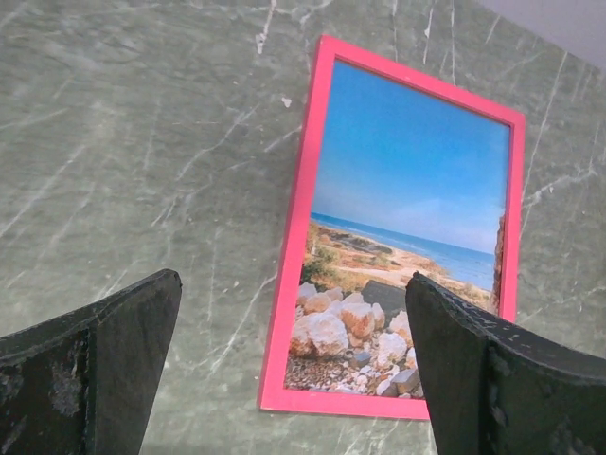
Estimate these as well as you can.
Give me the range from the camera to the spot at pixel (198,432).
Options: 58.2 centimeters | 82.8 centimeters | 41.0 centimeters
41.0 centimeters
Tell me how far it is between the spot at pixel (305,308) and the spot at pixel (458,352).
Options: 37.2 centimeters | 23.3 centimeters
37.2 centimeters
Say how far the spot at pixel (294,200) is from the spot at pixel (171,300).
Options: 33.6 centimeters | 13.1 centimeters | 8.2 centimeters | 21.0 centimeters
33.6 centimeters
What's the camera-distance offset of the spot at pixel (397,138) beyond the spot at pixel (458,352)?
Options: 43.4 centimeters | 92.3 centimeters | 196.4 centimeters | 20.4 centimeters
43.4 centimeters
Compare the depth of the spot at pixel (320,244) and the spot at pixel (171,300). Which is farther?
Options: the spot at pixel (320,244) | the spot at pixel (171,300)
the spot at pixel (320,244)
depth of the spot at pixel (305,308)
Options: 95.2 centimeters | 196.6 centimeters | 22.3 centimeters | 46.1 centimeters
46.1 centimeters
